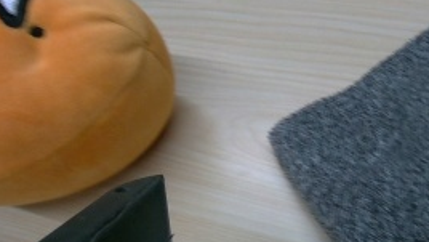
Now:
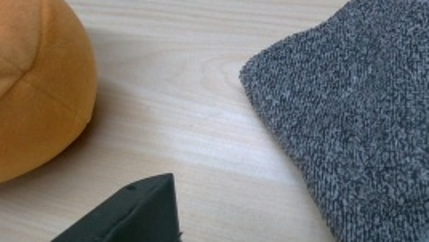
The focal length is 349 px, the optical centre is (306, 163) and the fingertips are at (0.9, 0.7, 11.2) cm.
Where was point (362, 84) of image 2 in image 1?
[389, 149]
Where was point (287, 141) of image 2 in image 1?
[317, 209]
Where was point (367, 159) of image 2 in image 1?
[396, 229]
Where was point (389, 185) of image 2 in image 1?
out of view
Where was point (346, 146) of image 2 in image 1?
[376, 216]
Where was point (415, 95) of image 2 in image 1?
out of view
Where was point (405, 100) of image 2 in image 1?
out of view
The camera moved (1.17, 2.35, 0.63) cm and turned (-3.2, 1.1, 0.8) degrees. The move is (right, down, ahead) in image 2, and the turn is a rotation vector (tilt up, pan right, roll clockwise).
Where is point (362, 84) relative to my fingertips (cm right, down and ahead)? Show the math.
Same point in image 1: (389, 149)
Lens distortion: small
Corrected for the turn = (389, 149) rotated by (3.2, -1.1, -0.8) degrees = (382, 128)
Parallax in y = 128 - 84 = 44 px
Pixels from centre = 128 - 163 = -35 px
Depth = (focal length * move down - pixels from centre * move ahead) / parallax = (349 * 2.35 - (-35) * 0.63) / 44 = (820.15 - (-22.05)) / 44 = 842.2 / 44 = 19.1 cm
Right of the camera = (x - centre x) * depth / focal length = (362 - 306) * 19.1 / 349 = 3.1 cm
Down from the camera = (y - centre y) * depth / focal length = (84 - 163) * 19.1 / 349 = -4.3 cm
From the fingertips = (right, down, depth) - fingertips = (3.1, -4.3, 19.1) - (0.9, 0.7, 11.2) = (2.2, -5.0, 7.9) cm
Would the fingertips close on that exact spot? no
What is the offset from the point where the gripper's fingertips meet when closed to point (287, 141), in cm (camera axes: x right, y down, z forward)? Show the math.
Same point in image 1: (317, 209)
Lens distortion: small
Corrected for the turn = (317, 209) rotated by (3.2, -1.1, -0.8) degrees = (311, 189)
Parallax in y = 189 - 141 = 48 px
Pixels from centre = 189 - 163 = 26 px
Depth = (focal length * move down - pixels from centre * move ahead) / parallax = (349 * 2.35 - 26 * 0.63) / 48 = (820.15 - 16.38) / 48 = 803.77 / 48 = 16.7 cm
Right of the camera = (x - centre x) * depth / focal length = (287 - 306) * 16.7 / 349 = -0.9 cm
Down from the camera = (y - centre y) * depth / focal length = (141 - 163) * 16.7 / 349 = -1.1 cm
From the fingertips = (right, down, depth) - fingertips = (-0.9, -1.1, 16.7) - (0.9, 0.7, 11.2) = (-1.8, -1.8, 5.5) cm
Would the fingertips close on that exact spot? no
